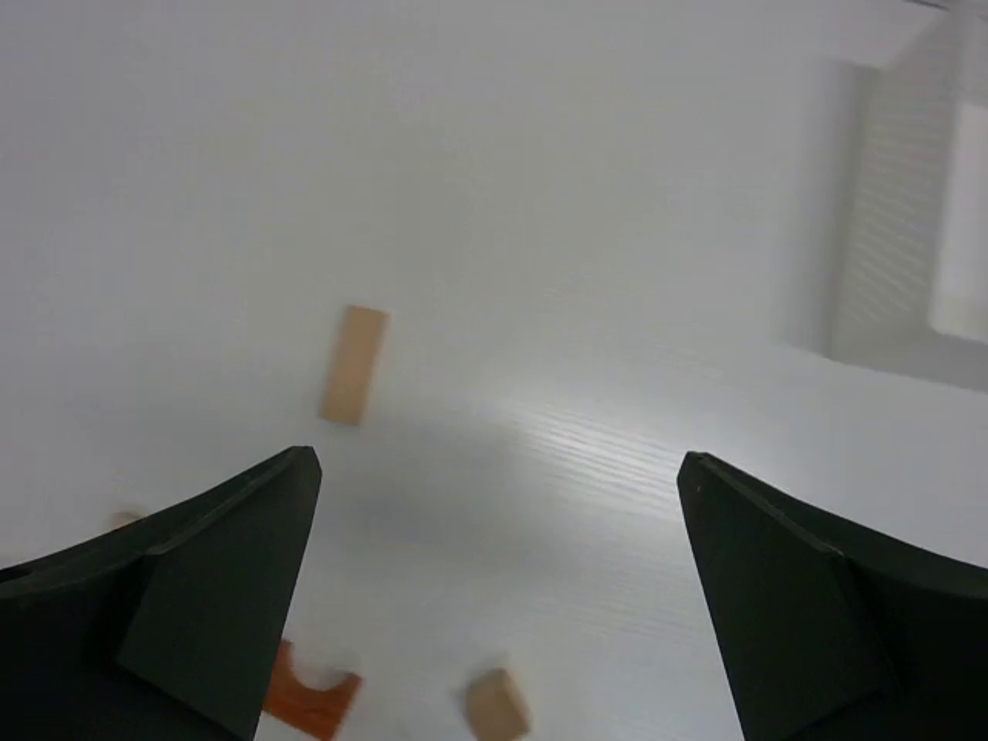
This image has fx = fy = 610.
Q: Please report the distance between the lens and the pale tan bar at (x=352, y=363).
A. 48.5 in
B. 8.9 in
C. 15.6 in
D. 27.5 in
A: C
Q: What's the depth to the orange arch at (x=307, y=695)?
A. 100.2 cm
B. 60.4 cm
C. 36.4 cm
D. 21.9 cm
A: C
